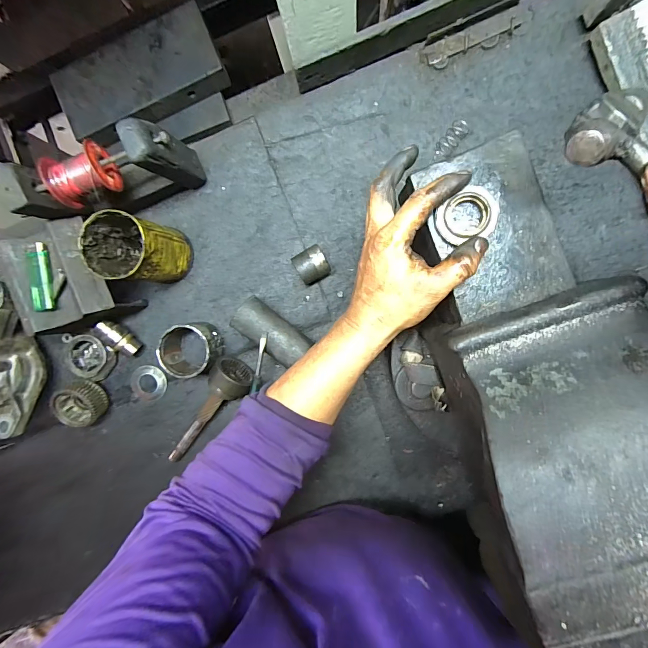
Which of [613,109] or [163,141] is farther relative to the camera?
[163,141]

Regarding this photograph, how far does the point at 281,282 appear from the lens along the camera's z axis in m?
0.480

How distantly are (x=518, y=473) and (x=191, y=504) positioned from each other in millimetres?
254

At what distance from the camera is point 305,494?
1.695 ft

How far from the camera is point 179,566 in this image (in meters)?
0.249

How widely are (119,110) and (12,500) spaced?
0.689 m

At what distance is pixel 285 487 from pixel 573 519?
22.3 cm

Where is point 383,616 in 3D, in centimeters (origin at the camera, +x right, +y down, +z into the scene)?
(4.2, 20.7, 25.1)

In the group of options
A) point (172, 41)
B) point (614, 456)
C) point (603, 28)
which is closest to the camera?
point (614, 456)

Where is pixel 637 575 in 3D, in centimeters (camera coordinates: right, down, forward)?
(17.7, 14.2, 20.1)

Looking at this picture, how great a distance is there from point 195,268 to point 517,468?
1.422ft

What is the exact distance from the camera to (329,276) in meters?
0.478

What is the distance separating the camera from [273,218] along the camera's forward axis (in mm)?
479

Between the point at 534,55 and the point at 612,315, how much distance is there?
1.227ft

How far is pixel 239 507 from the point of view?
310 millimetres

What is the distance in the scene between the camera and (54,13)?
1443mm

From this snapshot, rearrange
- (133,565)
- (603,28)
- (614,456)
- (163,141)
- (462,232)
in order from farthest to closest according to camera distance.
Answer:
(603,28) → (163,141) → (462,232) → (133,565) → (614,456)

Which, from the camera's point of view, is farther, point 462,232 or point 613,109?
point 462,232

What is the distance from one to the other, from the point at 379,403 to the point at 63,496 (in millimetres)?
541

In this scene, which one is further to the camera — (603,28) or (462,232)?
(603,28)

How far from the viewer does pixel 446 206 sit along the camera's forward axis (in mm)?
306

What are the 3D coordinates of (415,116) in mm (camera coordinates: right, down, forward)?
(119, -268, 459)

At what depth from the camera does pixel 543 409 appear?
9.57 inches
